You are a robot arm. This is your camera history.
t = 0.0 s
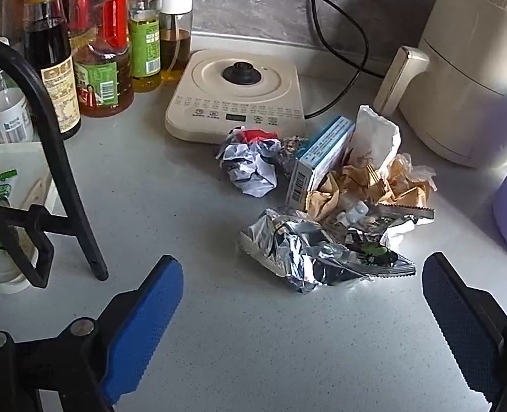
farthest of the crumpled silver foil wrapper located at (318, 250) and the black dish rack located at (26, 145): the black dish rack
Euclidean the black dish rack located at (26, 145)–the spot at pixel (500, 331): 17 in
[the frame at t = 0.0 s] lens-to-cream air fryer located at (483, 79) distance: 13 in
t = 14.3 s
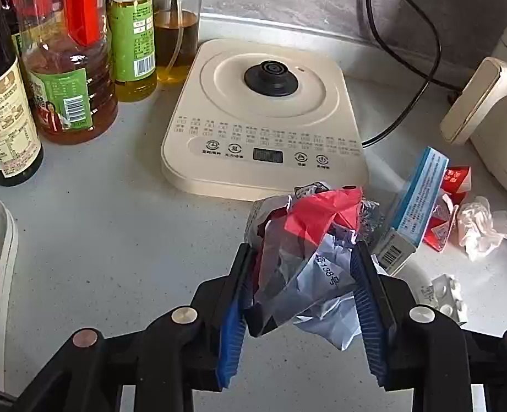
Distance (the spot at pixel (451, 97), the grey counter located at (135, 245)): 18 in
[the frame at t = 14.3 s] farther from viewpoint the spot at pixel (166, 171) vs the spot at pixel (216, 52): the spot at pixel (216, 52)
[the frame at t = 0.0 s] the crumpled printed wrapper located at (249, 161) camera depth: 13 in
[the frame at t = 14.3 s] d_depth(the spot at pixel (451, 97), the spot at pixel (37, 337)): 9 in
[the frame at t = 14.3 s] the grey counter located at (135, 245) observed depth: 9 in
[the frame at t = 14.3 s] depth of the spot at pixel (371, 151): 13 in
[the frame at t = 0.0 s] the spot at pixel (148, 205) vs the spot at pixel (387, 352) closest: the spot at pixel (387, 352)
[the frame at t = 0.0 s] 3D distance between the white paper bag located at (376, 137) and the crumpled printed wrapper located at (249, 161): 6 in
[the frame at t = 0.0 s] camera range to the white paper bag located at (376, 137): 14 in
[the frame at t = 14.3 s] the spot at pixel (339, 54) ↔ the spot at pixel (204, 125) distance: 9 in
